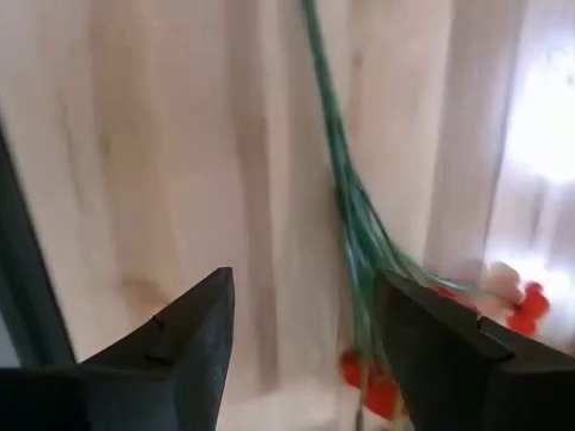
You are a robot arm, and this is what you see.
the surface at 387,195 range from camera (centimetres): 20
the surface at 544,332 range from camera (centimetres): 30
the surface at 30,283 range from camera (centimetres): 15
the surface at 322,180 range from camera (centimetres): 18
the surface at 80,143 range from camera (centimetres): 14
